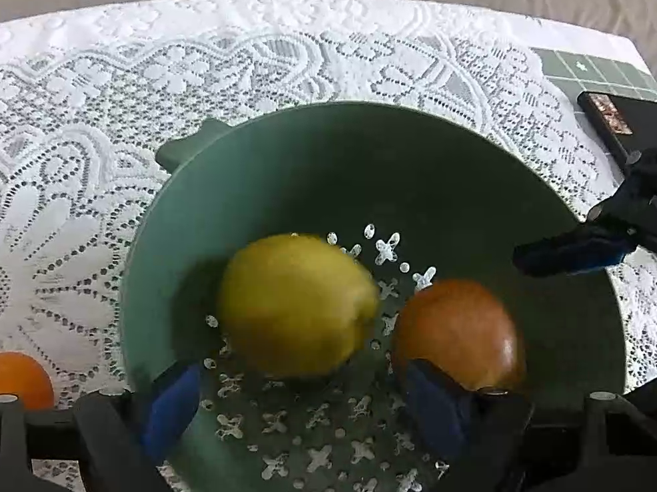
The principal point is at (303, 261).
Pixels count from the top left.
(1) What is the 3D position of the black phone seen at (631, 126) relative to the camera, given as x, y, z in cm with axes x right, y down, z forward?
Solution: (30.0, -11.4, 37.1)
